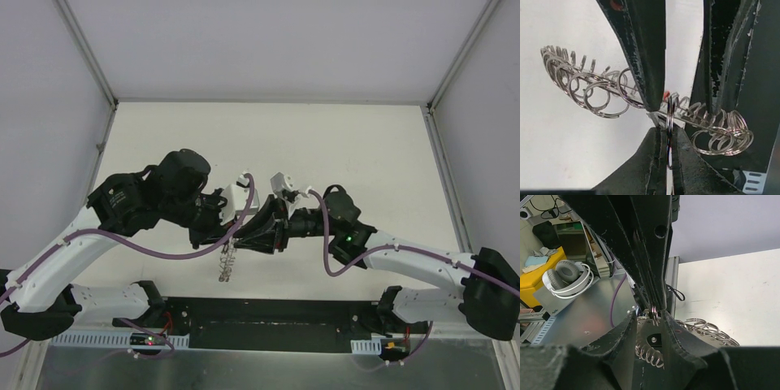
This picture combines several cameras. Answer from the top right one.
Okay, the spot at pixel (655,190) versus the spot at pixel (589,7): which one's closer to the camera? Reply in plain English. The spot at pixel (655,190).
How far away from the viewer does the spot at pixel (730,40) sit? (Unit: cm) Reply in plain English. Estimated at 9.2cm.
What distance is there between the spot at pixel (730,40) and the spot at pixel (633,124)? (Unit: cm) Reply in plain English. Best guess: 32.9cm.
